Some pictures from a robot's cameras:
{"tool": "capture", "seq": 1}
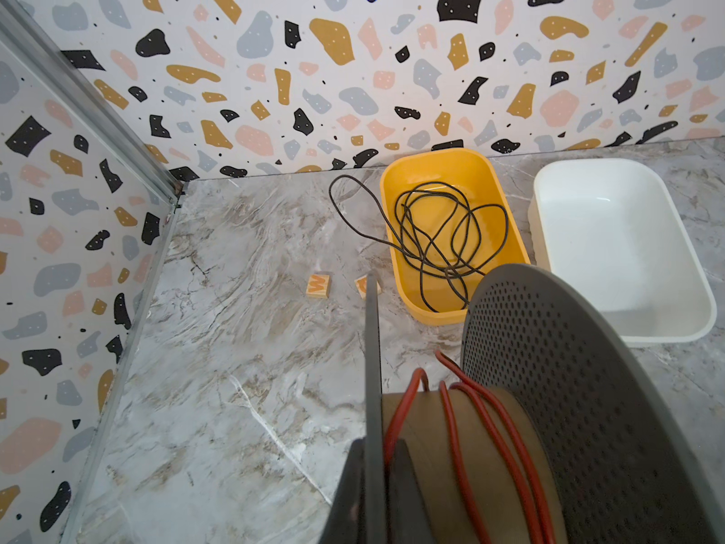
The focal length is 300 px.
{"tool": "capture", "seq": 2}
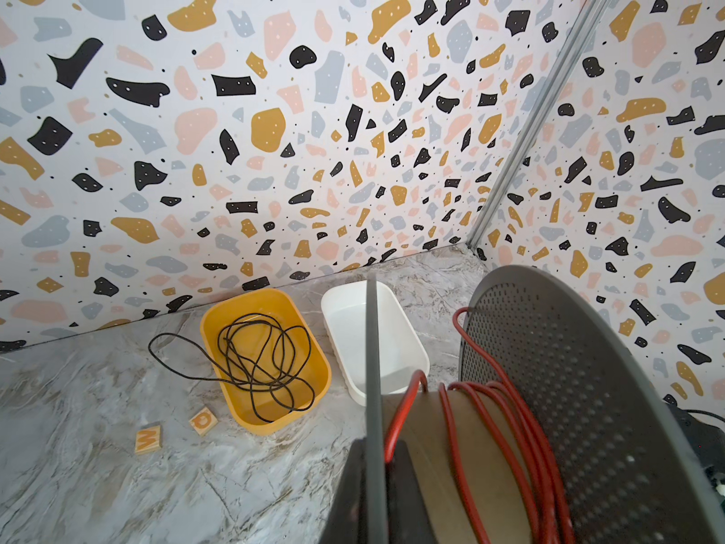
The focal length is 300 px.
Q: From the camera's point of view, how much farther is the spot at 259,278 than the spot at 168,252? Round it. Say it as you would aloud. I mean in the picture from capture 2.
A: Fourteen centimetres.
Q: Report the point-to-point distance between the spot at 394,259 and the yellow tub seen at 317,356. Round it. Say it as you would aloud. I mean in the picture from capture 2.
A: Thirty-eight centimetres.
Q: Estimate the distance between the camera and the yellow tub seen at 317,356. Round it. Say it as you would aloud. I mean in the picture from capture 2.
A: Fifty-six centimetres.
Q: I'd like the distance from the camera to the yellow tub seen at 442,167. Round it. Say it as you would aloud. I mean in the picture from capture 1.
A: Forty-seven centimetres.
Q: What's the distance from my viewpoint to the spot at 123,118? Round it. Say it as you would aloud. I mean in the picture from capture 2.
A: Forty-one centimetres.
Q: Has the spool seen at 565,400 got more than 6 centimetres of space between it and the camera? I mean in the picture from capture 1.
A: Yep.
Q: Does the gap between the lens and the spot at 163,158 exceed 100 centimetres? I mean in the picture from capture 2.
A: Nope.
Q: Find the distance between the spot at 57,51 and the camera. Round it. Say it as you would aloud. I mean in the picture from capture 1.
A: Forty-four centimetres.
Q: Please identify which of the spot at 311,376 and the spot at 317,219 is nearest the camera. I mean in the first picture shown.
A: The spot at 311,376.
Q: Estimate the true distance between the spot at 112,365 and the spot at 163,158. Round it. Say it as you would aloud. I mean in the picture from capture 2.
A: Thirty-four centimetres.
